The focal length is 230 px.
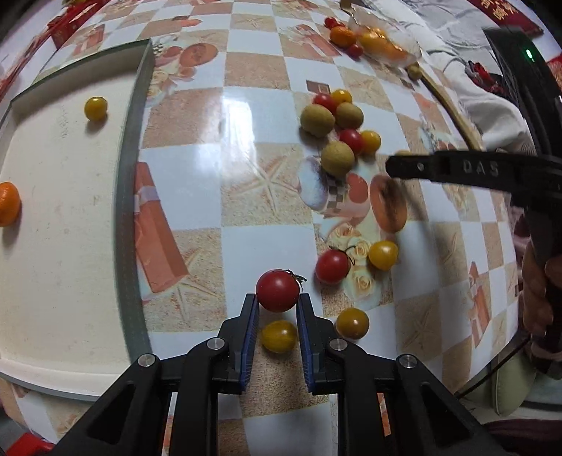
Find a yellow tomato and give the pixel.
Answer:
(95, 108)

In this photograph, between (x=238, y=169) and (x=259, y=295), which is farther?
(x=238, y=169)

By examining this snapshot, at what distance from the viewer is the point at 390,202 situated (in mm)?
182

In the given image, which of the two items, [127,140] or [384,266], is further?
[384,266]

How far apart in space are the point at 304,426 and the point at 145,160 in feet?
0.76

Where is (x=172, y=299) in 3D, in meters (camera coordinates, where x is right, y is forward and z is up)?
(-0.068, 0.126, -0.044)

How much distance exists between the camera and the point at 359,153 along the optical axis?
17.4 centimetres

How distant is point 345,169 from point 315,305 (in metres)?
0.10

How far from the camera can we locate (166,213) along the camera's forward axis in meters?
0.14

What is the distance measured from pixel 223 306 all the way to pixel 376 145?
173mm

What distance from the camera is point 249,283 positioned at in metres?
0.14

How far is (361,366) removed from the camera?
0.191 feet

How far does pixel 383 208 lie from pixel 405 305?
0.08 m

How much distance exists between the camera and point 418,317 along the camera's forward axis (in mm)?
162

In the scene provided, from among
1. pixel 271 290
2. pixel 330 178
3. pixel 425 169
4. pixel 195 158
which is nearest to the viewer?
pixel 271 290

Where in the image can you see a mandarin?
(4, 204)

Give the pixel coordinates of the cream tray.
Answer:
(65,226)

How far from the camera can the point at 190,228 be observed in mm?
140

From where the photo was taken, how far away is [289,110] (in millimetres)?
182

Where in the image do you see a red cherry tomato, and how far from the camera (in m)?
(278, 289), 0.104 m

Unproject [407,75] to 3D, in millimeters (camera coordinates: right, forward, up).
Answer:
(204, 267, 251)
